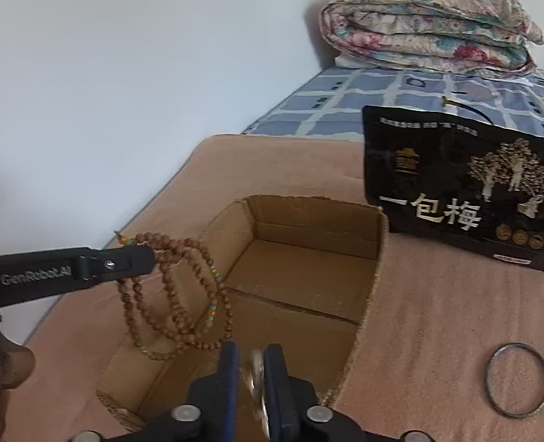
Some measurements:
The camera sees point (471, 255) at a depth of 29.9 cm.
Of the two, point (75, 201) and the black printed bag at (472, 196), the one nearest the camera is the black printed bag at (472, 196).
The distance between the lens and point (5, 113) is 30.2 cm.
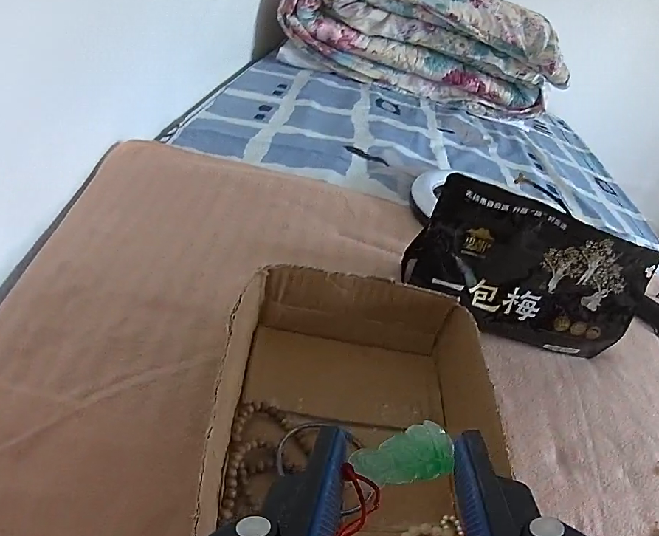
The camera sees the green jade pendant at (404, 454) at a depth of 11.3 cm.
Of the two, point (383, 232) and the black snack bag at (535, 280), the one nearest the camera is the black snack bag at (535, 280).
The distance between the lens and point (31, 515) is 20.8 cm.
